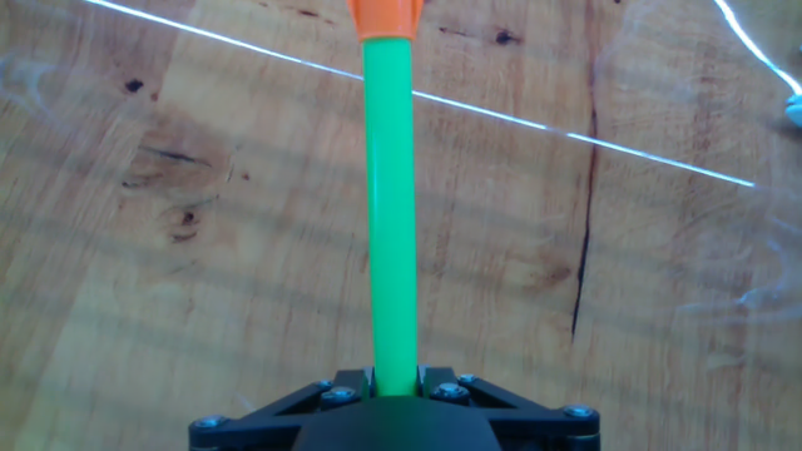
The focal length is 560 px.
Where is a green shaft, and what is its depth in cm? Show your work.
Position in the image: (385, 51)
Opposite edges: (368, 218), (413, 216)
Size in pixels = √((413 − 368)² + (218 − 216)²) = 45 px
True size ≈ 1.1 cm
Distance from the camera = focal length × true size ÷ size in pixels = 560 × 1.1 ÷ 45 = 13.7 cm
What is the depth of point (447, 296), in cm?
32.7
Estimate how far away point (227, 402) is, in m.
0.300
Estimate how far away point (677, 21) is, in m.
0.392
